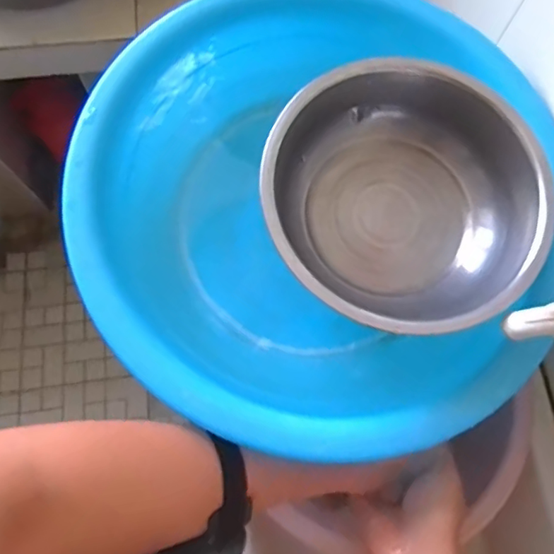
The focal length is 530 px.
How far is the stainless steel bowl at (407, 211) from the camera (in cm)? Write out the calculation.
Endpoints: (260, 195), (553, 195)
Real span ~ 24.1 cm
Span in the image = 553 - 260 = 293 px
Distance from the camera = focal length * real span / span in the image = 530 * 24.1 / 293 = 43.6 cm
